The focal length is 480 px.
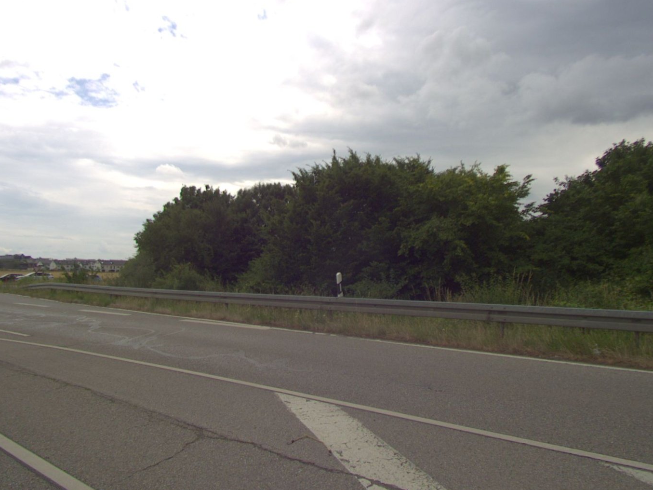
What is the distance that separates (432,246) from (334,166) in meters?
7.70

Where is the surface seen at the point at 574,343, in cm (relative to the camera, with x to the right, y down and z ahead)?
(403, 157, 831)

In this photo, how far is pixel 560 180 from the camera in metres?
22.8

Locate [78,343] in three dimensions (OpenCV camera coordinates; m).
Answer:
(-4.88, 1.88, 8.97)

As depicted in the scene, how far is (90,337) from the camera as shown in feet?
32.7

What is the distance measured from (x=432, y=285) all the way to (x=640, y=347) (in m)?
10.1

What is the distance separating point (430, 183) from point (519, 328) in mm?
10202

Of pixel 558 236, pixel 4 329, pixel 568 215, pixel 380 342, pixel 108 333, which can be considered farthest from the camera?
pixel 568 215

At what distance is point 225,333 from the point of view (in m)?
10.7

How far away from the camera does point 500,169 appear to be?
18.0 m

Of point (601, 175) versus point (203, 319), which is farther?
point (601, 175)

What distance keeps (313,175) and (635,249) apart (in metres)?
12.1

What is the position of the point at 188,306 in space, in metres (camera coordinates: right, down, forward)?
(-4.51, 1.93, 15.28)

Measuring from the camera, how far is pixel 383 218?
20.4 m

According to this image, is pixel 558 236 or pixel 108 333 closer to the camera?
pixel 108 333

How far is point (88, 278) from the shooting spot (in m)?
26.6

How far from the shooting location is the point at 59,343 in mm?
9097

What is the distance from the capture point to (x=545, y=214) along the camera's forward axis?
20.3 metres

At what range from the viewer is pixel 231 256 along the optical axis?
99.1 feet

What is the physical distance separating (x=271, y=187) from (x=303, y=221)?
71.3ft

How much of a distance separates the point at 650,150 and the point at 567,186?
3215 mm

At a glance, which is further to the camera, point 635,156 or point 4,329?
point 635,156

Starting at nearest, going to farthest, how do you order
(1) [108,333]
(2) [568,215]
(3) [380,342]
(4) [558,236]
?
(3) [380,342] → (1) [108,333] → (4) [558,236] → (2) [568,215]
